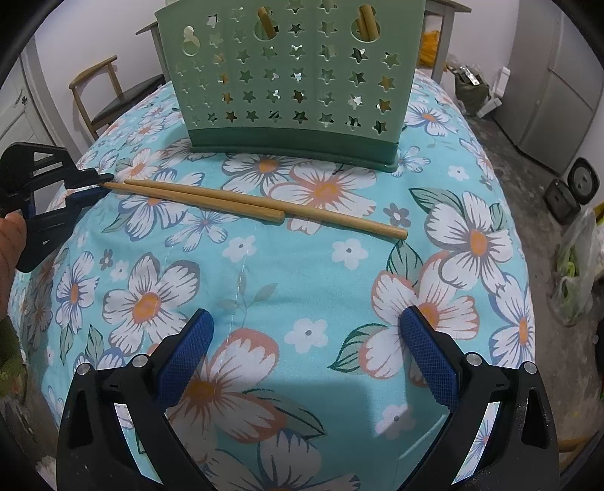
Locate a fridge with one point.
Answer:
[558, 94]

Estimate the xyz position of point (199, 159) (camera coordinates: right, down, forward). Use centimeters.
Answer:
(-9.1, -7.4, 16.9)

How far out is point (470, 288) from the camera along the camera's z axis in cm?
10.1

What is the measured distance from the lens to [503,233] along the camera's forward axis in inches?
4.53

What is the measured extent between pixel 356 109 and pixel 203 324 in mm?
148

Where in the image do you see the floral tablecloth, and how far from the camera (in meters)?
[302, 272], 0.113 meters

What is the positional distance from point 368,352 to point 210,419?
3.06 inches

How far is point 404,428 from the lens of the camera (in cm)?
7.1

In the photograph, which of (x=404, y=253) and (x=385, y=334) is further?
(x=404, y=253)

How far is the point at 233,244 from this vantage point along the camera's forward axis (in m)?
0.12

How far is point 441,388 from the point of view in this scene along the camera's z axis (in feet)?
0.21

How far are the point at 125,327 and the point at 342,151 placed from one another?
0.18 meters

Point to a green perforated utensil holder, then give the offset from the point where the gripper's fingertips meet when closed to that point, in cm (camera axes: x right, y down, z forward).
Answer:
[294,83], offset (-1.0, -14.0, -1.0)

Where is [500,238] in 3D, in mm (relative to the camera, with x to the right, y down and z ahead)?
(125, -6, 113)

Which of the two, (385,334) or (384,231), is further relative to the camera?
(384,231)

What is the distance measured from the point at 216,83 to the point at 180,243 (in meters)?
0.11

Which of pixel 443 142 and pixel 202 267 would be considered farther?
pixel 443 142

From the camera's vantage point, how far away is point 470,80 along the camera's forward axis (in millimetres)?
955

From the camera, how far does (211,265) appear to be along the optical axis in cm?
11.6

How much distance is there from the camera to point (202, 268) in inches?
4.56

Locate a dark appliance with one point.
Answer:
(574, 188)

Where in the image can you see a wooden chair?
[130, 96]
